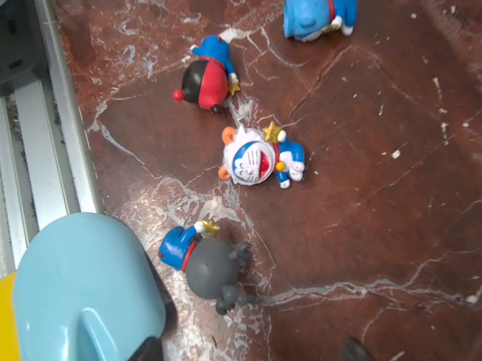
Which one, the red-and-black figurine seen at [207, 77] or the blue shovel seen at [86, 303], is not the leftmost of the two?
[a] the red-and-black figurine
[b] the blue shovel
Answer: [a]
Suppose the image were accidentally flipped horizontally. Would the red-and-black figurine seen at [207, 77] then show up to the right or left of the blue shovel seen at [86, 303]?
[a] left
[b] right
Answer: [a]
